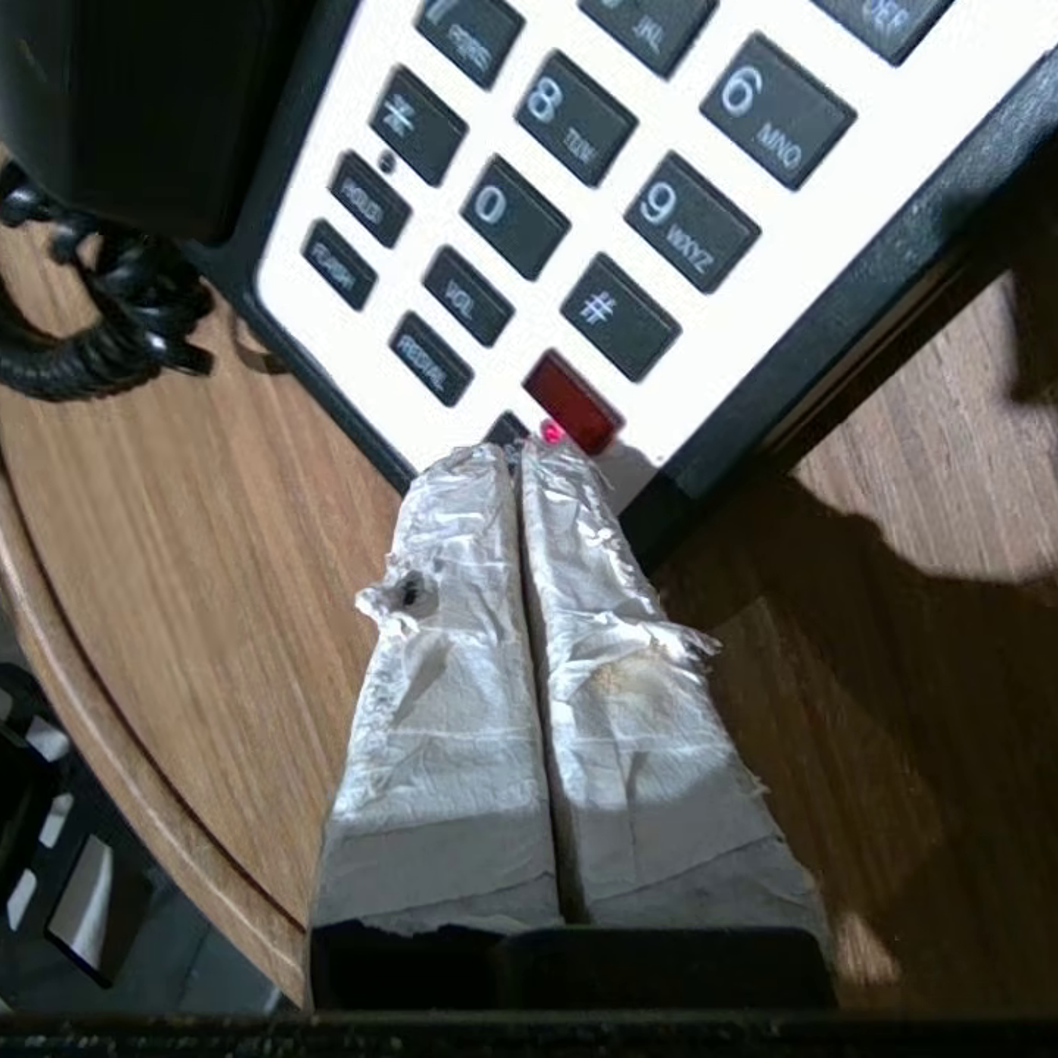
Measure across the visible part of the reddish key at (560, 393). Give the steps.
Physical span ≈ 1.5 cm
Opposite edges: (534, 367), (610, 443)
Apparent span = √((610 − 534)² + (443 − 367)²) = 107 px
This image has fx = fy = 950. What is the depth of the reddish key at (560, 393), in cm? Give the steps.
Distance from the camera = focal length × physical span / apparent span = 950 × 1.5 / 107 = 13.3 cm
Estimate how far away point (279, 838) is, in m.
0.24
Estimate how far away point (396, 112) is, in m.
0.13
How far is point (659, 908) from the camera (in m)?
0.07
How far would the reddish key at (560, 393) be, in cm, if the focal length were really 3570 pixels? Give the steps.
Distance from the camera = focal length × physical span / apparent span = 3570 × 1.5 / 107 = 50.0 cm
